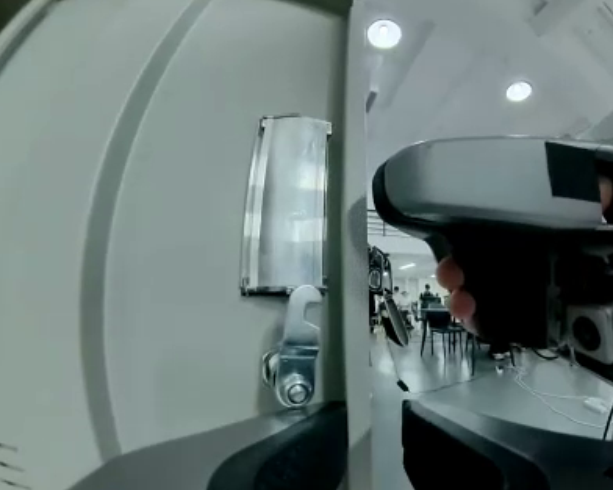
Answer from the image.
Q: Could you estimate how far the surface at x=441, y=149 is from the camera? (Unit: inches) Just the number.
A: 2.6
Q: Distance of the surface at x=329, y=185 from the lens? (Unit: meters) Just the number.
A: 0.127
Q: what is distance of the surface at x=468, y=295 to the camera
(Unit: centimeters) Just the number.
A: 10.1
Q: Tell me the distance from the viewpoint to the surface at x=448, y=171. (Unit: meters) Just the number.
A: 0.067
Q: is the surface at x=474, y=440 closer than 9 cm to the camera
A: Yes
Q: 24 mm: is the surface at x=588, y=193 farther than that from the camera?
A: Yes
